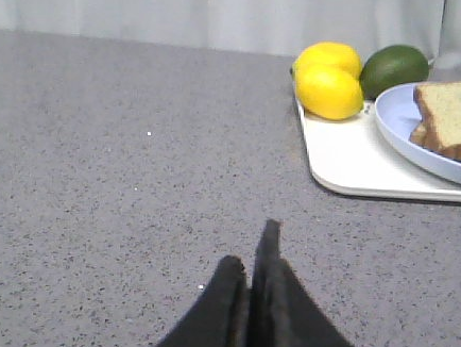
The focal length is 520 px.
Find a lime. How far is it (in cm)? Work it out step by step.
Location: (398, 64)
Edges: (385, 48), (398, 85)
Apparent size = sqrt((398 - 385)^2 + (85 - 48)^2) = 39 px
Physical size: about 5.0 cm
Distance = focal length * physical size / apparent size = 520 * 5.0 / 39 = 66.7 cm
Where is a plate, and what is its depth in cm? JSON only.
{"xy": [398, 115], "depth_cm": 60.2}
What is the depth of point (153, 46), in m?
0.744
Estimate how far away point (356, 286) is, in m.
0.359
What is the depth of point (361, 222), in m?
0.424
